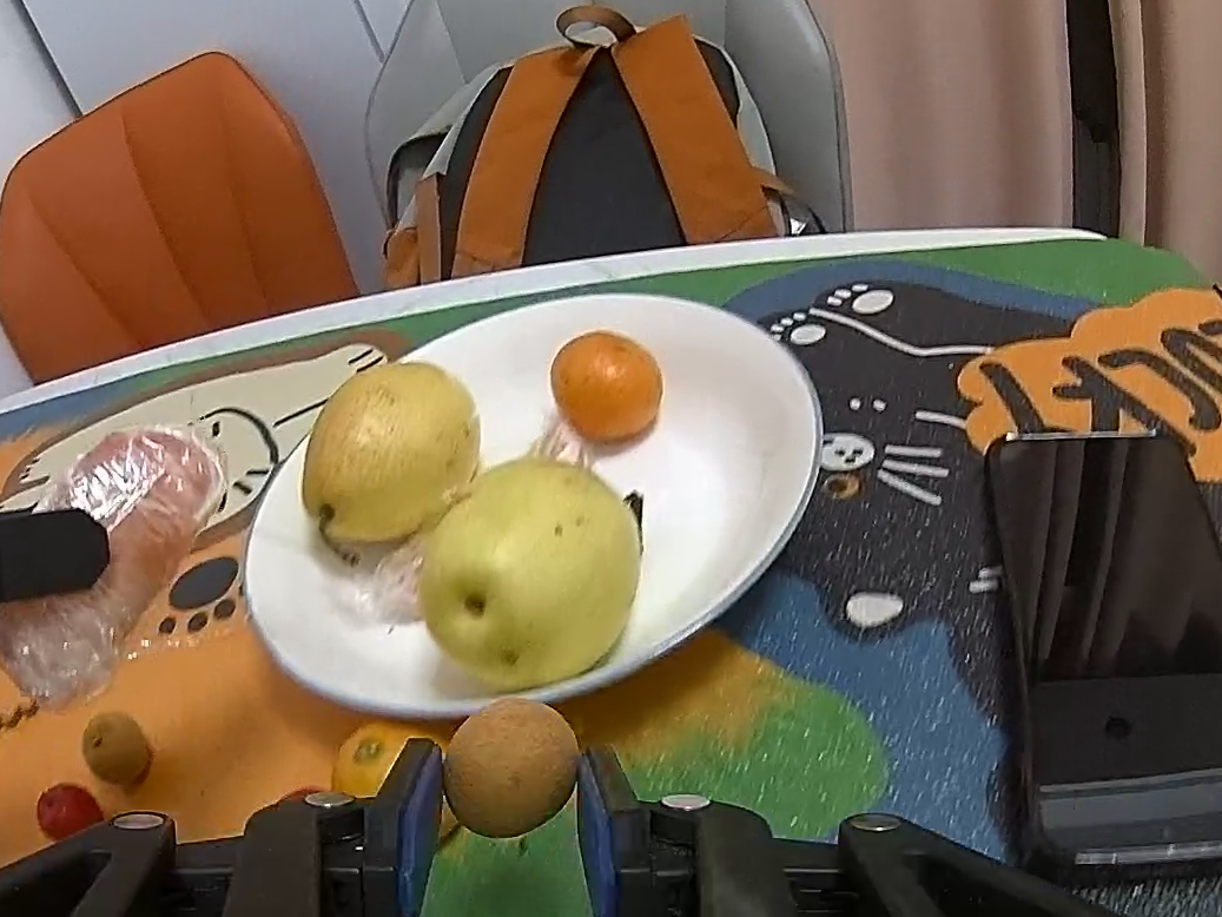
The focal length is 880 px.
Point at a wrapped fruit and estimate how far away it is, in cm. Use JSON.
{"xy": [137, 528], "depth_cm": 19.2}
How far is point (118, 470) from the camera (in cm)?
19.6
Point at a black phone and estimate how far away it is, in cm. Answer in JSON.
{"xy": [1127, 658], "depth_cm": 19.9}
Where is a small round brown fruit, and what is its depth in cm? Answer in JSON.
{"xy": [510, 766], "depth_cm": 13.4}
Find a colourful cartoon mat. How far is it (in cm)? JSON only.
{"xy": [844, 717], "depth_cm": 23.5}
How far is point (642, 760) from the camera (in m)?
0.248
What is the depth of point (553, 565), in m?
0.230
